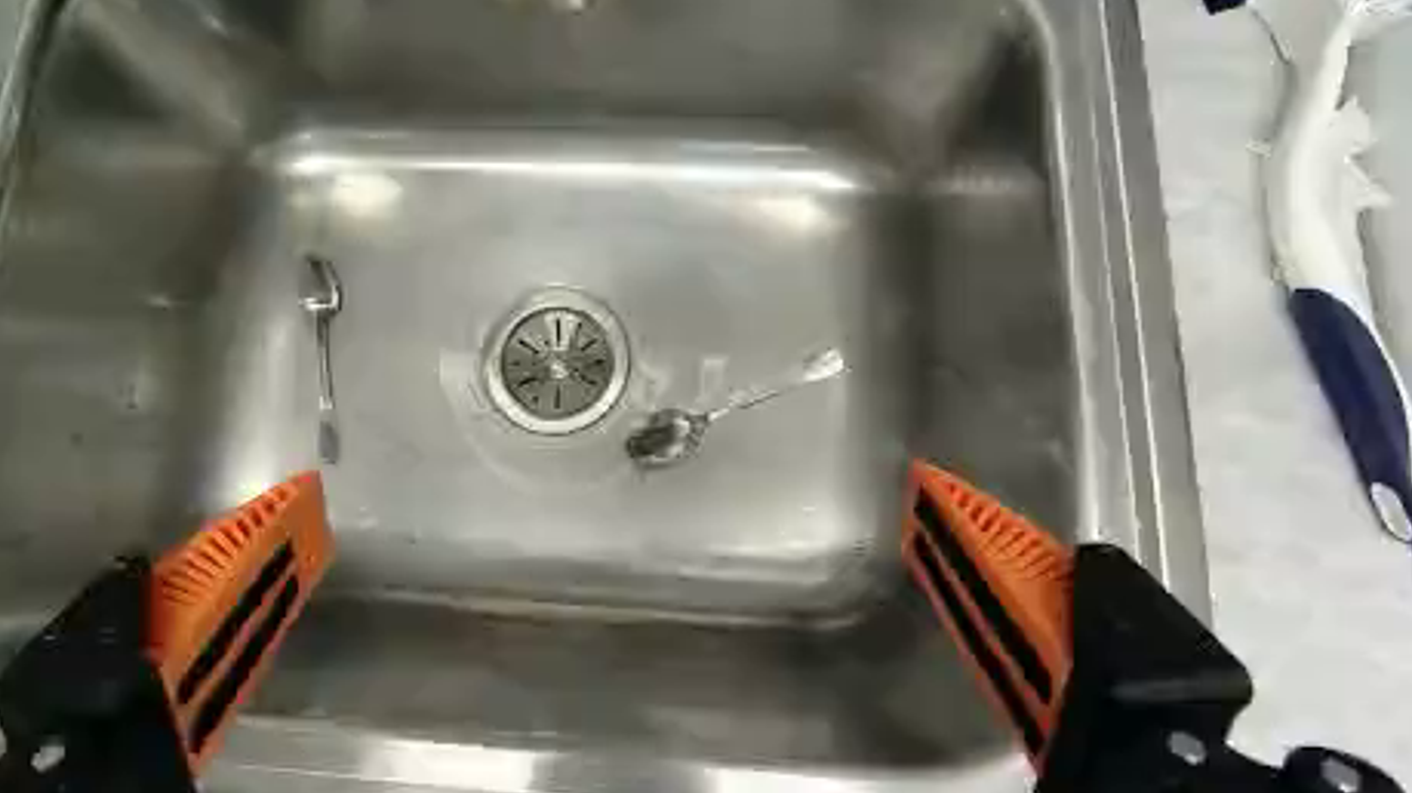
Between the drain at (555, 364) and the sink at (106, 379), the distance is 29.3 centimeters.
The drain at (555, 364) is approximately 11.2 centimeters in width.
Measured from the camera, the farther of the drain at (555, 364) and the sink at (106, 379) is the drain.
